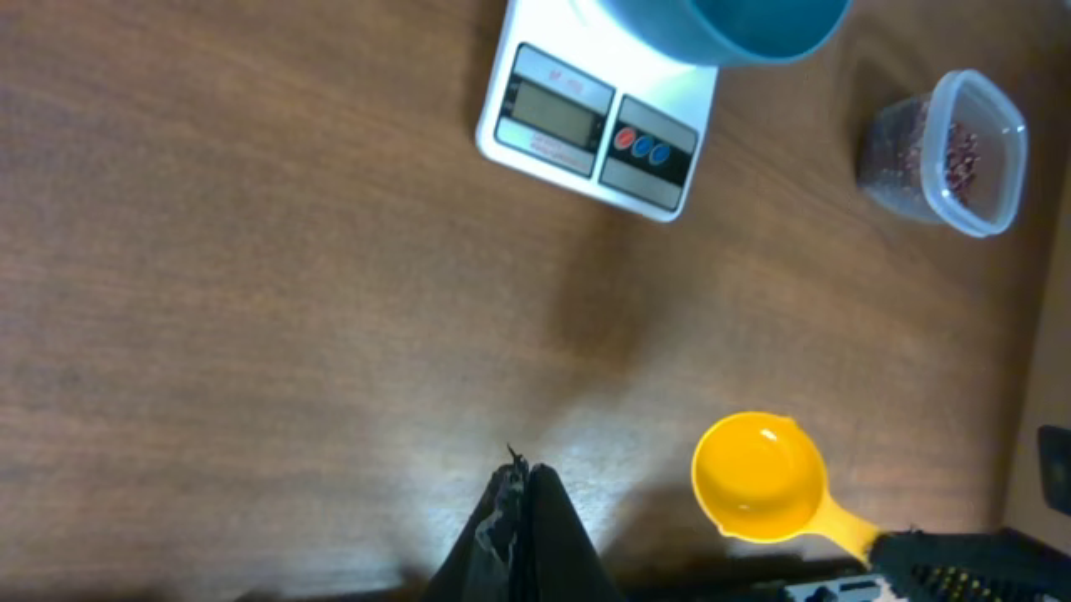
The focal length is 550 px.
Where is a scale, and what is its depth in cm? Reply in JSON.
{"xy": [596, 107], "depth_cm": 32.0}
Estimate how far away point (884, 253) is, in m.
0.533
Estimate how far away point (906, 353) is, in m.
0.573
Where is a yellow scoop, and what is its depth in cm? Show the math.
Location: (760, 482)
Opposite edges: (778, 541), (798, 427)
Apparent size = √((798 - 778)² + (541 - 427)²) = 116 px
Real size ≈ 5.8 cm
Depth = focal length × real size / apparent size = 550 × 5.8 / 116 = 27.5 cm
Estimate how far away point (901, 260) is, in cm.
55.1
